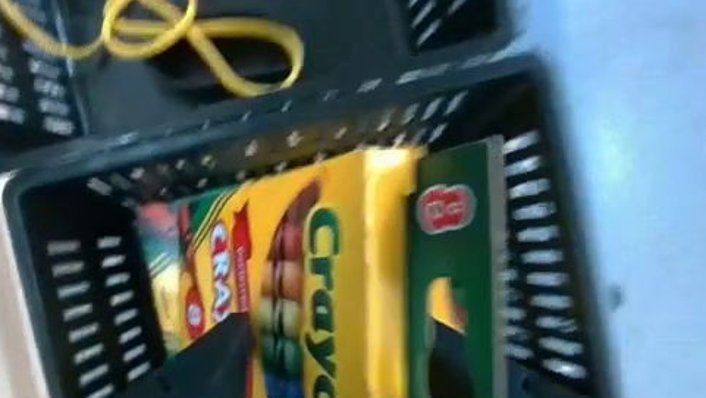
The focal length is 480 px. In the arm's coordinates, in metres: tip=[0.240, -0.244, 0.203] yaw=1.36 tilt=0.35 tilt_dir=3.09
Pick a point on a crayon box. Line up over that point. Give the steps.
Crayon box: pixel (335, 319)
Where the gripper would land: (336, 340)
Offset right in the image: about -0.002 m
Offset up in the image: about 0.009 m
Image right, in the arm's axes = (cos(yaw), sin(yaw)) = (cos(1.36), sin(1.36)) = (0.209, 0.978)
Image up, in the arm's axes = (-sin(yaw), cos(yaw)) = (-0.978, 0.209)
Move = offset right * image right + offset up * image up = -0.002 * (0.209, 0.978) + 0.009 * (-0.978, 0.209) = (-0.009, 0.000) m
New position = tip + move = (0.240, -0.244) + (-0.009, 0.000) = (0.231, -0.244) m
Distance to move = sqrt((-0.009)^2 + 0.000^2) = 0.009 m
Lined up already (within 0.02 m)? 0.009 < 0.02, so yes
